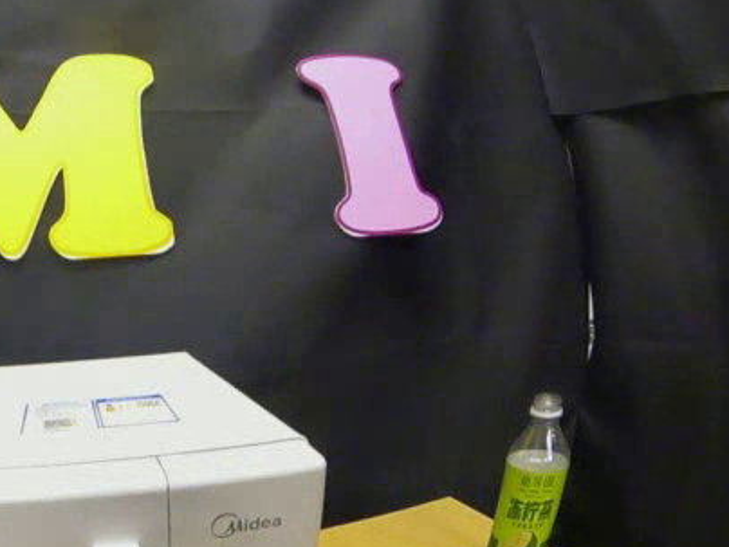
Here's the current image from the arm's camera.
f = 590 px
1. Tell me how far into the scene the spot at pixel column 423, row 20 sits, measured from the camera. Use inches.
33.5 inches
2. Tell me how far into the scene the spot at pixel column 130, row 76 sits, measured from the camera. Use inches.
24.8 inches
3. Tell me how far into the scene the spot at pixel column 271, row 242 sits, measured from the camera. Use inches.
27.6 inches
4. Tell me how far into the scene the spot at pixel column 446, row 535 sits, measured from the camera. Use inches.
22.2 inches
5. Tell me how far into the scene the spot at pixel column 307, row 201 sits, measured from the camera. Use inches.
29.0 inches
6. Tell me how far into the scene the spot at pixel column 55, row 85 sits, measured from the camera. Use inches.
22.5 inches
